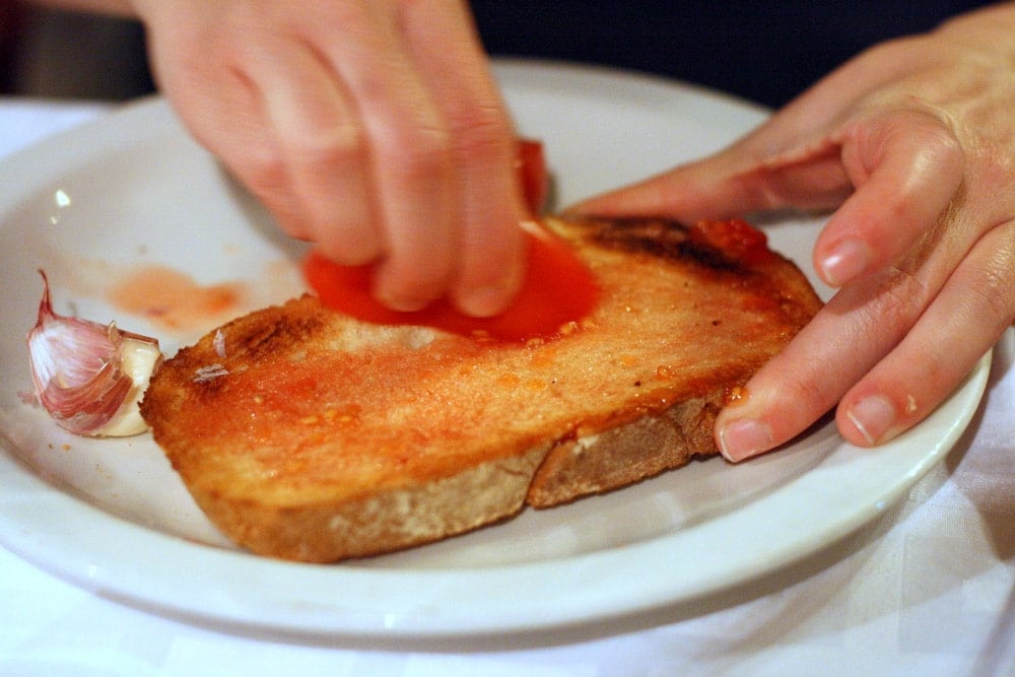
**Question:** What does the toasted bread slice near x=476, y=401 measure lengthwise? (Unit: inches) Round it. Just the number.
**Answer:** 6

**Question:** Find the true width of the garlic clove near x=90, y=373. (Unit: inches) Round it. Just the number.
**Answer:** 1

